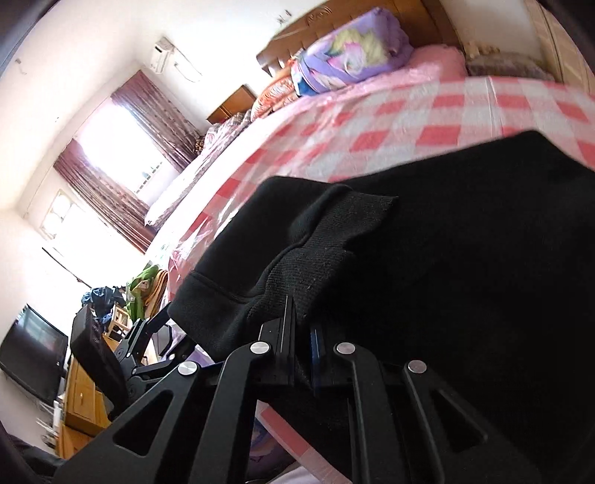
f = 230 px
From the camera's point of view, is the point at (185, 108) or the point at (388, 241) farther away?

the point at (185, 108)

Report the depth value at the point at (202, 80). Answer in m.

2.44 m

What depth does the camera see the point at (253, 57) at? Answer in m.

1.81 m

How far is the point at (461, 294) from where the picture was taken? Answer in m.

0.13 m

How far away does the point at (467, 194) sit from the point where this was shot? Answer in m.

0.16 m

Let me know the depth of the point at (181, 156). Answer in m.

3.56 m

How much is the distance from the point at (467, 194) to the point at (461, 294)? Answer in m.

0.09 m

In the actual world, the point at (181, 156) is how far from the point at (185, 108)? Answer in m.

0.93 m

